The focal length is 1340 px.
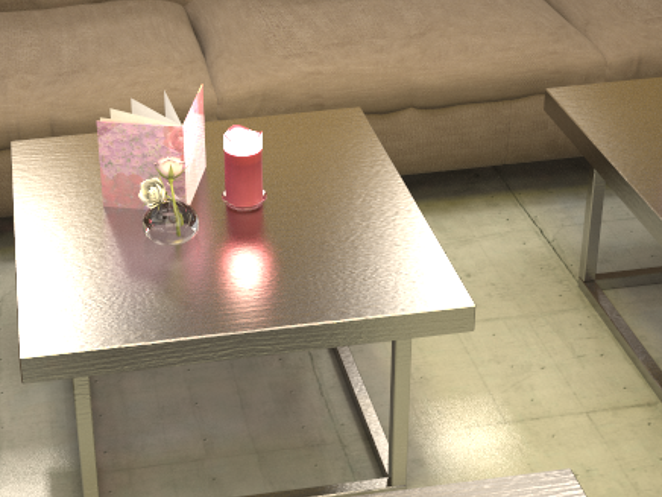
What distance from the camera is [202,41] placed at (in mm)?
2911

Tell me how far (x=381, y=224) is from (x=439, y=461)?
431mm

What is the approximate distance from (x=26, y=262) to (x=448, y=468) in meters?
0.78

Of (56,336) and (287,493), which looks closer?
(56,336)

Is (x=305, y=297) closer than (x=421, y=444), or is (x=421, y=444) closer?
(x=305, y=297)

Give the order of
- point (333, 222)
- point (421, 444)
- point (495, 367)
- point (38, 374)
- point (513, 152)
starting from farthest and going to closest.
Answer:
1. point (513, 152)
2. point (495, 367)
3. point (421, 444)
4. point (333, 222)
5. point (38, 374)

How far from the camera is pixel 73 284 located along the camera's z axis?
6.62ft

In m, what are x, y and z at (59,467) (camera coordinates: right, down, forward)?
(-0.46, 0.37, 2.29)

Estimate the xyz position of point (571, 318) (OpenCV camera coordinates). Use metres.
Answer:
(0.46, 0.13, 2.69)

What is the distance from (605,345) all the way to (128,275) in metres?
1.01

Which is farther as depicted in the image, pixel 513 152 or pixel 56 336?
pixel 513 152

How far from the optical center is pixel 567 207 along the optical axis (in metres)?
3.04

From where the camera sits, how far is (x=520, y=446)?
2373mm

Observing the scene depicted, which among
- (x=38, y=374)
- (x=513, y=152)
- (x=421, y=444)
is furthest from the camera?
(x=513, y=152)

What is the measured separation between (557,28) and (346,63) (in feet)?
1.60

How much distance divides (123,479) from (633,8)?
1.51 m

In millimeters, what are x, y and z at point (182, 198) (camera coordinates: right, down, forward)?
(-241, -81, 2184)

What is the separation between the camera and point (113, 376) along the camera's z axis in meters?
2.50

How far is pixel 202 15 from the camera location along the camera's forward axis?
2976 millimetres

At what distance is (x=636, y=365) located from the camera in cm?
256

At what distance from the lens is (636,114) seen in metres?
2.51

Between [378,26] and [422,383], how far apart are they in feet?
2.68

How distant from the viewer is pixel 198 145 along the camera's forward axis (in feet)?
7.38
